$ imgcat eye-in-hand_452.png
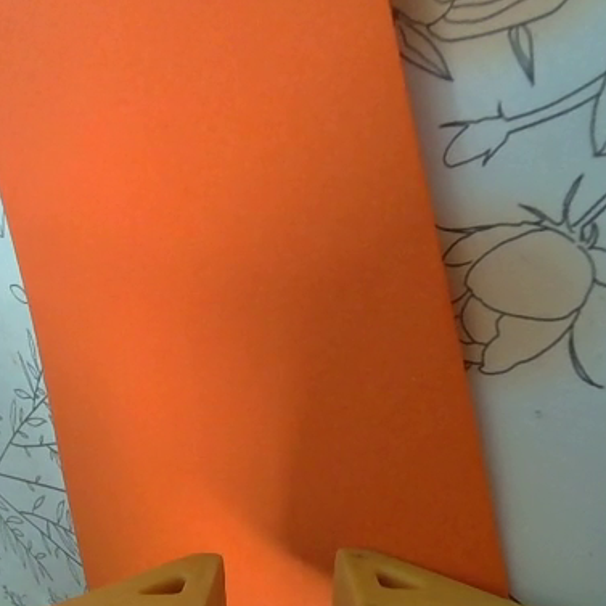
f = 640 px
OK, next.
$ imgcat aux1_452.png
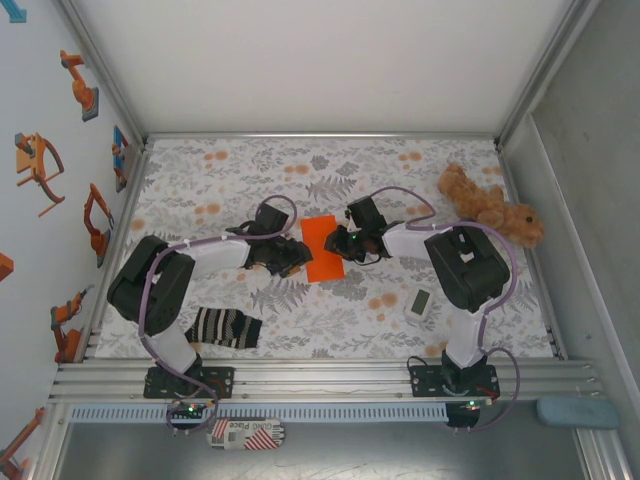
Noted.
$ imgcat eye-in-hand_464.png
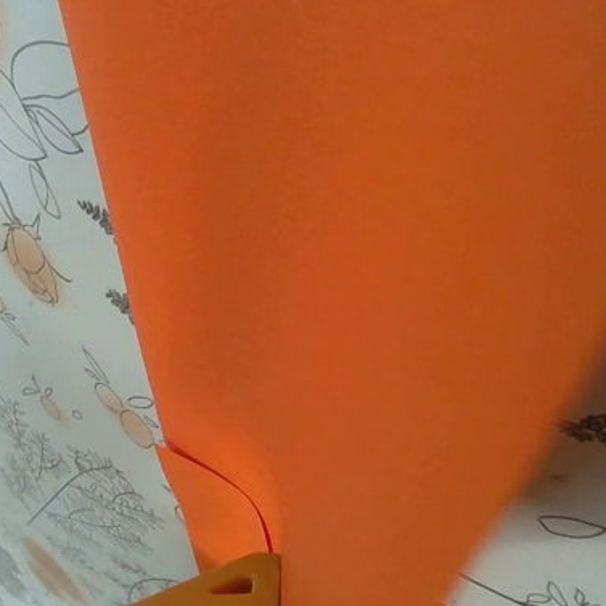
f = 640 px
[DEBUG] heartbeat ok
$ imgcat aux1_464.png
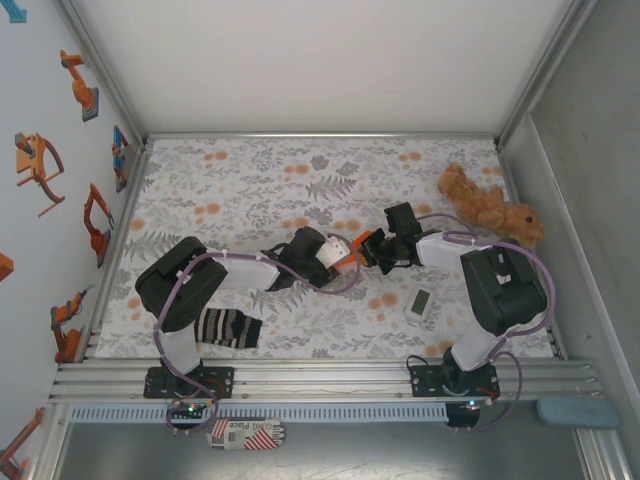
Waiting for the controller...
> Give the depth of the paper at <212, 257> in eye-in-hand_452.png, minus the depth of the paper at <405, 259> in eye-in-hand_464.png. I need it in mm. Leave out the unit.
26
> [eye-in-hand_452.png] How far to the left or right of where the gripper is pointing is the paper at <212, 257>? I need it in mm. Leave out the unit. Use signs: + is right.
-10
